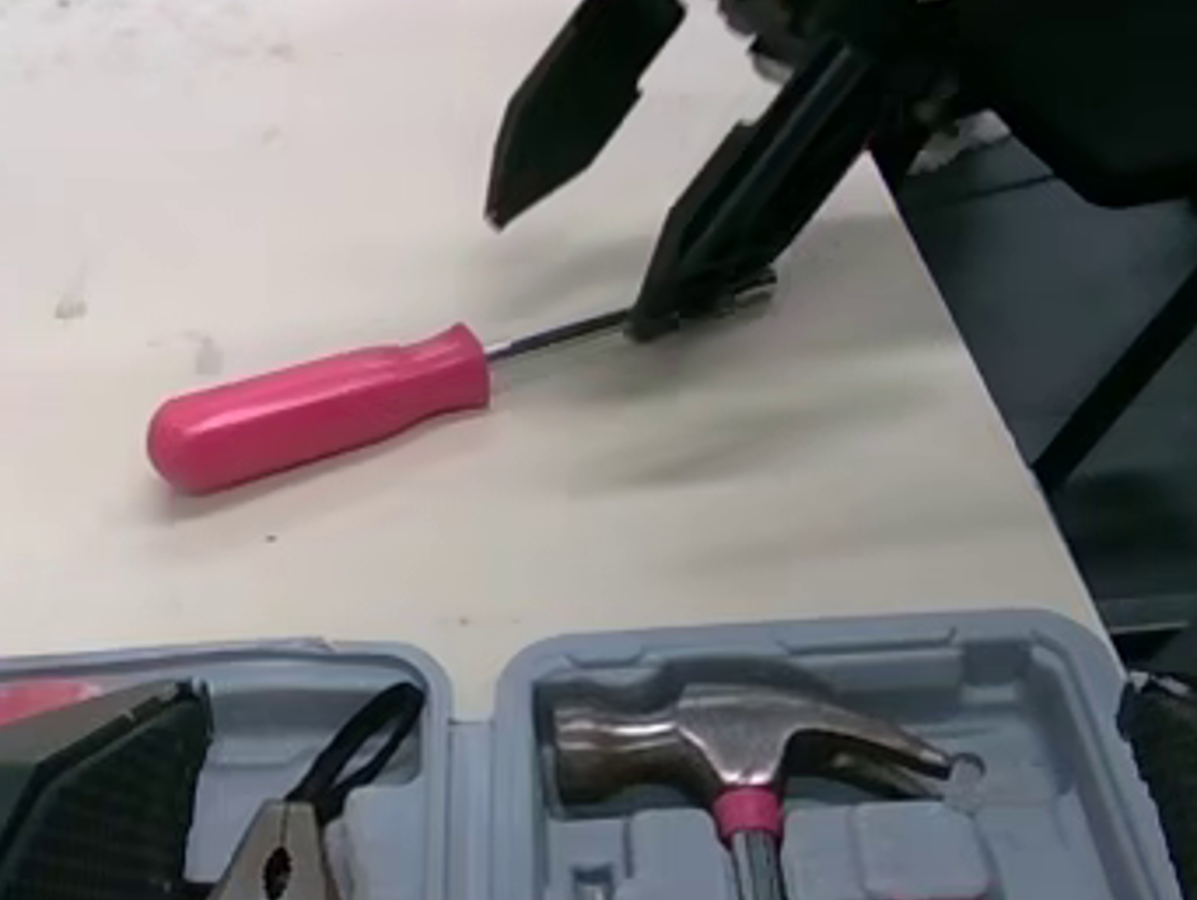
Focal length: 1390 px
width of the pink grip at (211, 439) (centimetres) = 2.2
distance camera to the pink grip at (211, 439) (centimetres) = 32.5
